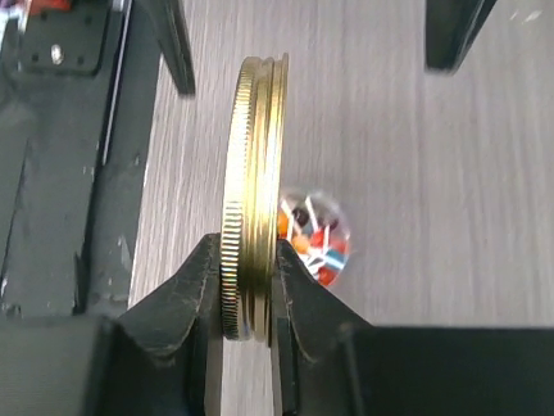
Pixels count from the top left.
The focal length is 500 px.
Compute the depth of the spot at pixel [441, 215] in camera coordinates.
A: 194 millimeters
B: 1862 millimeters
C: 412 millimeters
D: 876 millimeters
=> C
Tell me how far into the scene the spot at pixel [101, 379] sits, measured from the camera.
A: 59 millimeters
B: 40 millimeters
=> B
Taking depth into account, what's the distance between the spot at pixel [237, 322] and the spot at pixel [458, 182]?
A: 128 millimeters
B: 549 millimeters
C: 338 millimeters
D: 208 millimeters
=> C
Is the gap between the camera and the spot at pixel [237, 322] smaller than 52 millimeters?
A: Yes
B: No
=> B
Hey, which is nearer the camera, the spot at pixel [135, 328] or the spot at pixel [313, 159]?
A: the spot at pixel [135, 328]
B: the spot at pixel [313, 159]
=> A
